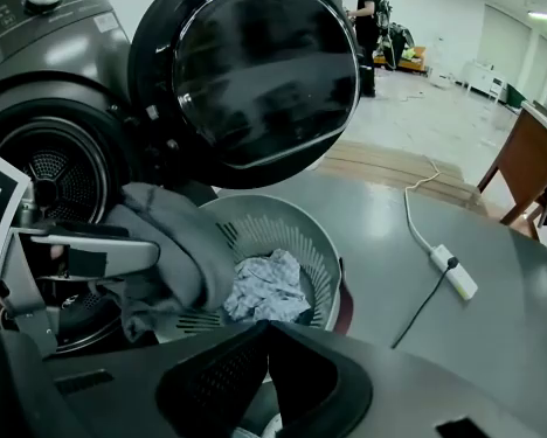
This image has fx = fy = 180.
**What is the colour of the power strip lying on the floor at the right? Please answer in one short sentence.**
The power strip is white.

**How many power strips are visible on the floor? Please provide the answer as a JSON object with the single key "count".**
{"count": 1}

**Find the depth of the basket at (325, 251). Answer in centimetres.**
28.6 centimetres.

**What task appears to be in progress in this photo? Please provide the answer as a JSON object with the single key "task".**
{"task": "moving laundry between a front-loading machine and a basket"}

